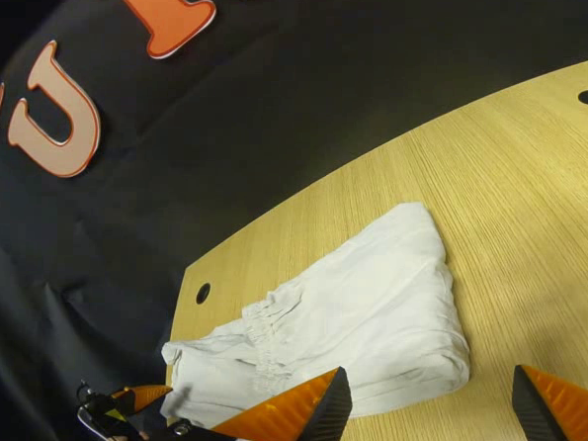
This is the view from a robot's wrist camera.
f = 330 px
[request] Between the point at column 540, row 38 and the point at column 548, row 183, what's closest to the camera?
[reply] the point at column 548, row 183
[request] Identify whichever of the point at column 189, row 388 and the point at column 397, row 337 lies farther from the camera.
[reply] the point at column 189, row 388
[request] The point at column 209, row 237 or the point at column 260, row 250, which one's closer?
[reply] the point at column 260, row 250
[request] I need to know: is the point at column 274, row 149 over 40 centimeters from the camera? Return a boolean.
[reply] true
